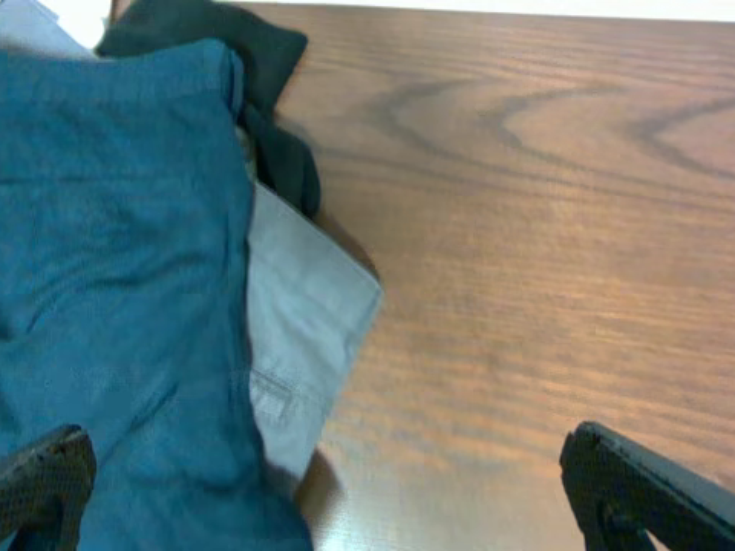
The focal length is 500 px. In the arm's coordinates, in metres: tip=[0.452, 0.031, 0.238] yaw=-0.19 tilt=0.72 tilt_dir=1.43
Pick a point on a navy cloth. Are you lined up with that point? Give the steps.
Navy cloth: at (45, 205)
Spot straight below the gripper: (342, 422)
Gap right in the image ≈ -0.189 m
Gap up in the image ≈ 0.130 m
Image right, in the arm's axes = (cos(yaw), sin(yaw)) = (cos(-0.19), sin(-0.19)) = (0.982, -0.189)
Image up, in the arm's axes = (-sin(yaw), cos(yaw)) = (0.189, 0.982)
Move = gap right · image right + gap up · image up = -0.189 · (0.982, -0.189) + 0.130 · (0.189, 0.982) = (-0.161, 0.163) m
Goal = tip + move = (0.452, 0.031) + (-0.161, 0.163) = (0.291, 0.194) m
Distance to move = √((-0.161)² + 0.163²) = 0.229 m
Lined up (within 0.02 m)? 0.229 ≥ 0.02, so no
